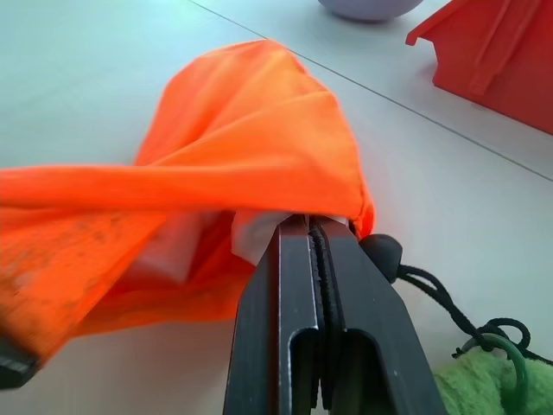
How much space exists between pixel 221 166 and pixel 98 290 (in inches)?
1.69

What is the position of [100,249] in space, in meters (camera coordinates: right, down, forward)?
(-0.039, 0.010, 0.077)

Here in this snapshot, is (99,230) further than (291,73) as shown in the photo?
No

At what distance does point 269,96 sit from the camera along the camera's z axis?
0.412 ft

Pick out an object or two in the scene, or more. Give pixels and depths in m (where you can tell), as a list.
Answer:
- black cord stopper (382,252)
- green fuzzy ball (484,384): 0.098 m

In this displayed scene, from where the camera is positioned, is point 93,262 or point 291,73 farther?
point 291,73

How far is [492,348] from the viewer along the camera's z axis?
0.11 metres

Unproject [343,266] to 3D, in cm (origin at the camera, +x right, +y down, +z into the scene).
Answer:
(1.4, 1.2, 6.7)

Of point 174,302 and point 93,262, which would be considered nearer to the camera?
point 93,262

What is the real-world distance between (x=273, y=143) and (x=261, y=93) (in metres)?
0.03

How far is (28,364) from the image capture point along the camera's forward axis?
6.2 centimetres

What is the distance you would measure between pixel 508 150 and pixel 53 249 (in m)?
0.24

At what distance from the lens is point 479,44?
221 mm

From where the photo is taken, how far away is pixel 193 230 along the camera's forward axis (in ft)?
0.39

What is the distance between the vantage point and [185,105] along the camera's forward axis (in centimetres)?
14.3

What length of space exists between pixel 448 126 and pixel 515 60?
0.182 feet

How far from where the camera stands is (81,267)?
0.07 metres

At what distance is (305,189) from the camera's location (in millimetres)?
94
